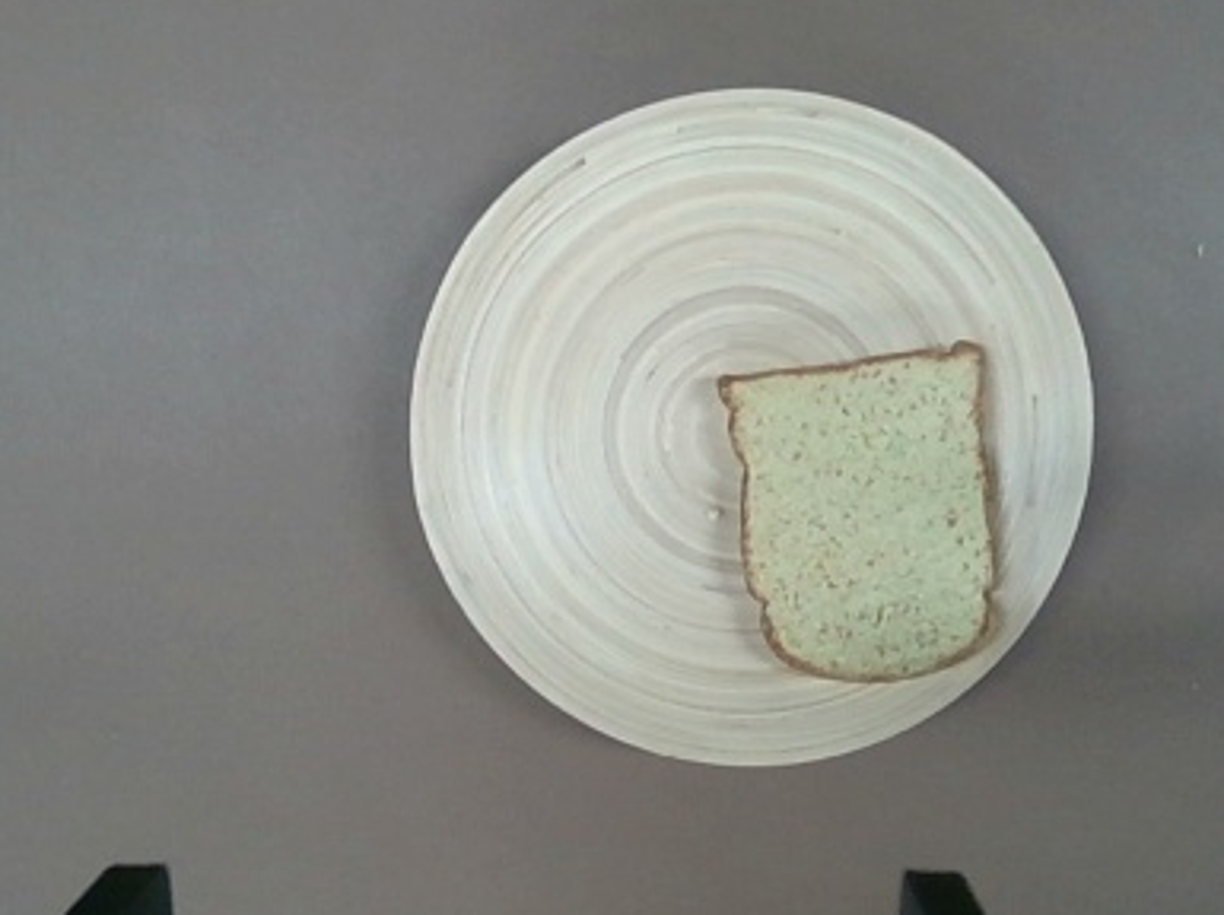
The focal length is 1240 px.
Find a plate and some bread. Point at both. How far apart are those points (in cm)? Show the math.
Plate: pixel (755, 227), depth ≈ 56.1 cm
Bread: pixel (869, 544), depth ≈ 55.1 cm
Difference in the image plane ≈ 15.2 cm
Depth difference = 56.1 - 55.1 = 1.0 cm
Straight-line distance = √(difference in the image plane² + depth difference²) = √(15.2² + 1.0²) = 15.2 cm
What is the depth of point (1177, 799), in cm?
59.3
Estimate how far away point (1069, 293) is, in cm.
57.7
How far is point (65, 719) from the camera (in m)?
0.609
